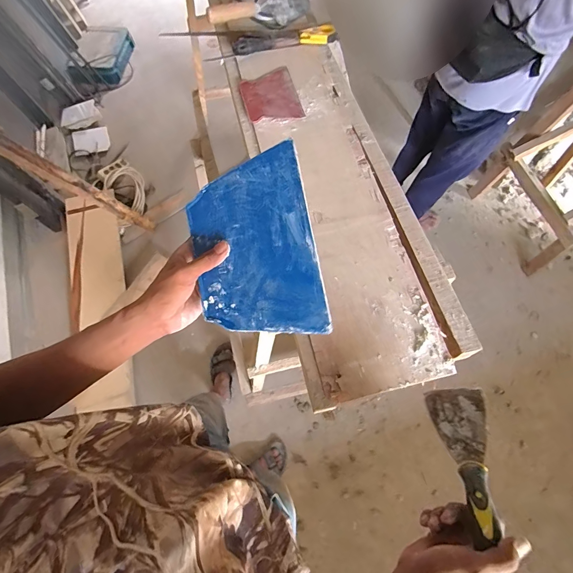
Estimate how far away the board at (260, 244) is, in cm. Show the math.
Endpoints: (284, 139), (326, 334)
True size ≈ 23.1 cm
Apparent size = √((326 − 284)² + (334 − 139)²) = 199 px
Focal length ≈ 340 px
Depth = focal length × true size ÷ apparent size = 340 × 23.1 ÷ 199 = 39.5 cm
